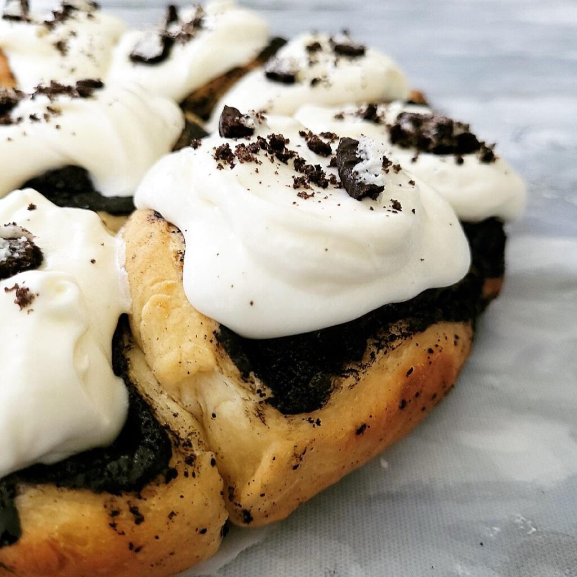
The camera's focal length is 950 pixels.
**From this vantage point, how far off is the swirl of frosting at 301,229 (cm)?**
roughly 17.3 centimetres

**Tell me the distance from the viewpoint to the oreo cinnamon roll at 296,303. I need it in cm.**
roughly 17.5 centimetres

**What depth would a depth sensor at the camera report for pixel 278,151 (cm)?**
roughly 19.5 centimetres

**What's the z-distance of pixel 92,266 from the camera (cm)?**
roughly 19.0 centimetres

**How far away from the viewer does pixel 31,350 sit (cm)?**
roughly 16.6 centimetres

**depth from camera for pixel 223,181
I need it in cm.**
roughly 18.0 centimetres

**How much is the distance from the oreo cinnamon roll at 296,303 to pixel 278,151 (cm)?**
roughly 3.7 centimetres

